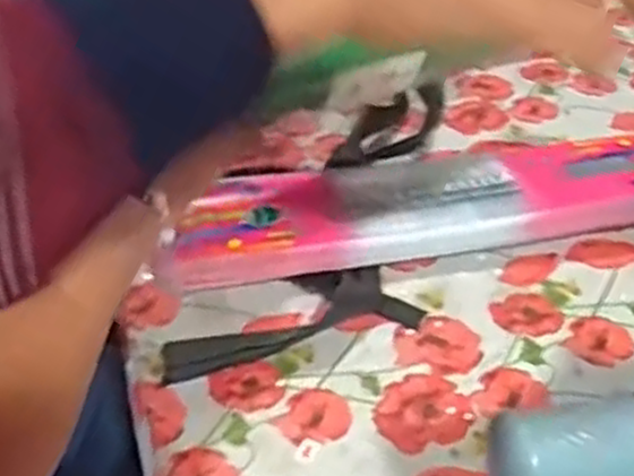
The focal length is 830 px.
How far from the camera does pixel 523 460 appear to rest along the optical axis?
1.001 feet

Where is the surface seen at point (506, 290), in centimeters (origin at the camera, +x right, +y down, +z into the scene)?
(11.8, 3.2, 52.5)

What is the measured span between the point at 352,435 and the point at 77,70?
257 mm

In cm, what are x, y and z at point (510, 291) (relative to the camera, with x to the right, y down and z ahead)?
(12.0, 3.3, 52.3)

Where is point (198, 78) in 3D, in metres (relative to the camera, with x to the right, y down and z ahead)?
(-0.044, -0.059, 0.306)

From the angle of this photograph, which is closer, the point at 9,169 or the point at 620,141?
the point at 9,169

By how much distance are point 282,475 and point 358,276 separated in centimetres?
14.4

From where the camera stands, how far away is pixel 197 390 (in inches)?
18.22

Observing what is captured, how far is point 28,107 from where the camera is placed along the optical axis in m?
0.252

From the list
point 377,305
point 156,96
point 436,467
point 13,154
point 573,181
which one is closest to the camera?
point 13,154

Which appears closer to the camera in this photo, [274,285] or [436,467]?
[436,467]

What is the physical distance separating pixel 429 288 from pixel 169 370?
0.554ft

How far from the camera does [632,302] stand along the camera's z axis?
512 mm

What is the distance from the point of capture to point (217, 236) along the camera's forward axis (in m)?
0.530

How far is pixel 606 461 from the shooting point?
30.8 cm

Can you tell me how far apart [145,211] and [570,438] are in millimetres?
207

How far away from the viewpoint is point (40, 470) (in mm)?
297

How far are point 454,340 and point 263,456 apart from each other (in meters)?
0.135

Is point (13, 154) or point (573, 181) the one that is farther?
point (573, 181)

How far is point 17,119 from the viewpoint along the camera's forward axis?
25.0 cm

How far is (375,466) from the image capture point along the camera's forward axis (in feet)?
1.402

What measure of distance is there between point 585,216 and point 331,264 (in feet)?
0.562

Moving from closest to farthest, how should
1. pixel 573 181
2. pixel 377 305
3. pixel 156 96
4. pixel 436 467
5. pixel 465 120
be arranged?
pixel 156 96 → pixel 436 467 → pixel 377 305 → pixel 573 181 → pixel 465 120
